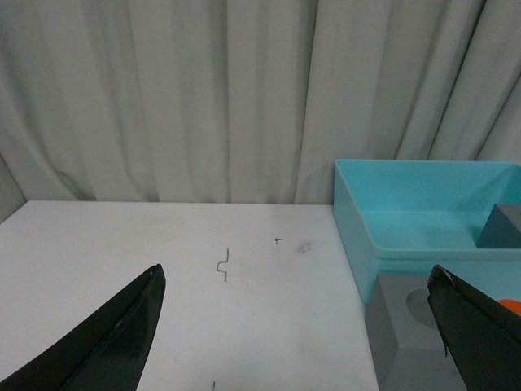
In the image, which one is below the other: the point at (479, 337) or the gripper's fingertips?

the point at (479, 337)

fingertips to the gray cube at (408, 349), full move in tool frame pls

right 11.7 centimetres; down 17.7 centimetres; forward 9.5 centimetres

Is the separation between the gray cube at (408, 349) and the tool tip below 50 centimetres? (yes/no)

yes

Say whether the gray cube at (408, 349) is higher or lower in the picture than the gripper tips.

lower

